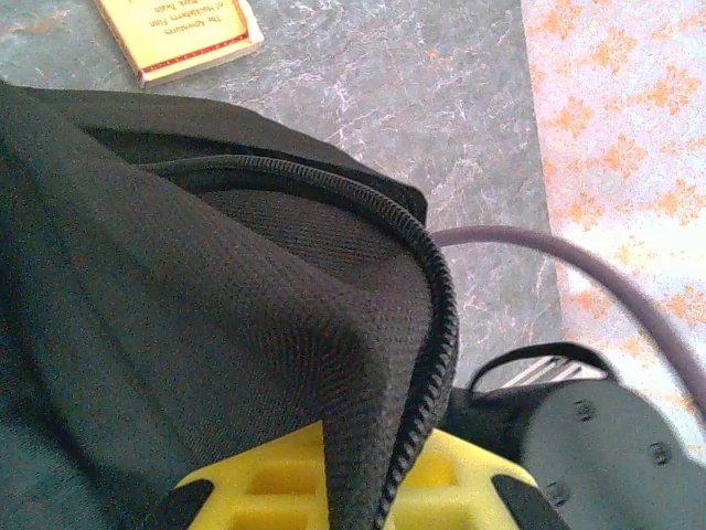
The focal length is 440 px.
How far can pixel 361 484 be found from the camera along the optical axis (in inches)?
2.38

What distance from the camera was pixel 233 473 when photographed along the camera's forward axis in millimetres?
65

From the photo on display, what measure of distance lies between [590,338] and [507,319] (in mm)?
198

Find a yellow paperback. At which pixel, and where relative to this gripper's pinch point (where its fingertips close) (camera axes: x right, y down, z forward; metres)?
[182,33], offset (-0.127, -0.211, 0.234)

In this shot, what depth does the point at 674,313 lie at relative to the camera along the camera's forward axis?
0.594m

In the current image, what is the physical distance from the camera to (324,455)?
7.0 centimetres

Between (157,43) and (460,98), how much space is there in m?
0.365

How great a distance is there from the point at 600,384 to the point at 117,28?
1.185 ft

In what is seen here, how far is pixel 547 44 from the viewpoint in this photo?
2.113ft

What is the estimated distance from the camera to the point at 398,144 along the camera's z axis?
1.589ft

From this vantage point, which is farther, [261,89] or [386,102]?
[386,102]

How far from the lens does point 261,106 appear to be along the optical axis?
38.9 cm

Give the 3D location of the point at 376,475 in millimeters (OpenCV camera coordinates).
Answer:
(4, 31, 63)

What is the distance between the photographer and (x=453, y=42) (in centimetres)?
53.6

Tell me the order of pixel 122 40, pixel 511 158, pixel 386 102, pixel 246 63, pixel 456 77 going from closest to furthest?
pixel 122 40 < pixel 246 63 < pixel 386 102 < pixel 456 77 < pixel 511 158

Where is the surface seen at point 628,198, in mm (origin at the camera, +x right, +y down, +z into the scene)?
(395, -95, 605)

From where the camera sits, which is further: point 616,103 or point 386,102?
point 616,103
